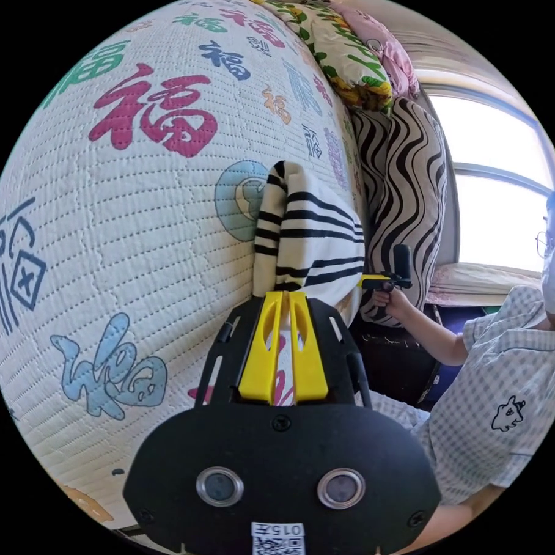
- How far does the camera sit from point [280, 392]? Report lengths in inches. Digits only.
= 8
- What distance is point [354, 326] from the camera at? Report lengths in inches. Digits only.
= 25
- Report the point-to-point distance between point [371, 363] and point [354, 326]. Report lengths in inches. Digits only.
= 7
- I need to know if point [137, 275] is closer than 2 in to the camera. (Y/N)
= N
- Depth reading at point [216, 266]? Report lengths in inches. Digits only.
= 5
